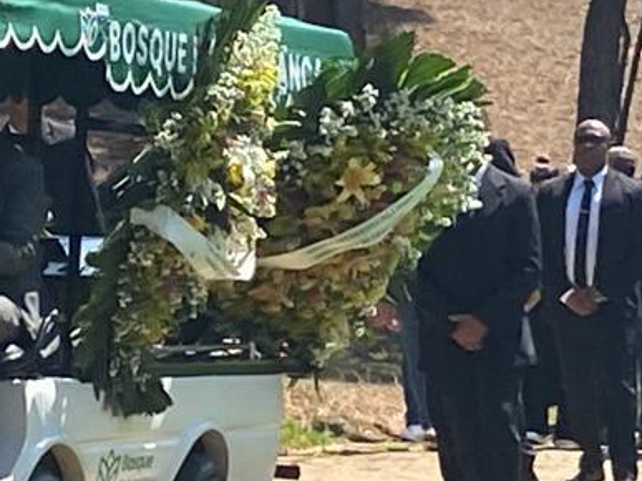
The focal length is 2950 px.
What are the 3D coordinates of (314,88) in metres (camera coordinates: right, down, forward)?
(-0.03, -0.61, 11.90)

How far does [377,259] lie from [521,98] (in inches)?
1053

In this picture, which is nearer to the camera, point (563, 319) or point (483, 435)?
point (483, 435)

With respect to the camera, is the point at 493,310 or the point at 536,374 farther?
the point at 536,374

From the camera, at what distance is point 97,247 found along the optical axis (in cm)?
1100

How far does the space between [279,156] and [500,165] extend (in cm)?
200

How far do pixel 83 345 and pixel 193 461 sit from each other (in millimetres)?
1309

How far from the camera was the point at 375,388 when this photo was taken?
74.7ft

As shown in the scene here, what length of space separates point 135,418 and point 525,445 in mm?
3632

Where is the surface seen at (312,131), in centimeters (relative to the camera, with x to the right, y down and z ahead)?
(-3, -44, 1182)

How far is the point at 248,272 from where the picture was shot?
449 inches

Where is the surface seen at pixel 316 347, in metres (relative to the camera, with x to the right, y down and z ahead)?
(-0.02, 0.45, 12.29)

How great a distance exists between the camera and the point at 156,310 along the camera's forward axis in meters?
11.0

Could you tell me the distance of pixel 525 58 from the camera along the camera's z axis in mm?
40842

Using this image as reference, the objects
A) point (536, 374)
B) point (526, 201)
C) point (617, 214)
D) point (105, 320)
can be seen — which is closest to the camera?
point (105, 320)

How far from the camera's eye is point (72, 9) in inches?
410

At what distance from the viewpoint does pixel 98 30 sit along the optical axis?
34.6ft

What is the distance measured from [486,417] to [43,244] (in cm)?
261

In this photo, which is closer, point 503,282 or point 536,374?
point 503,282

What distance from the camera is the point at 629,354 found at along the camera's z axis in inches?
611

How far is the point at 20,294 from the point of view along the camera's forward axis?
35.5ft

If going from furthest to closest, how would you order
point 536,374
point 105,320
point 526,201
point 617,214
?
point 536,374, point 617,214, point 526,201, point 105,320

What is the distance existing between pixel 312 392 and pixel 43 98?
32.0 feet
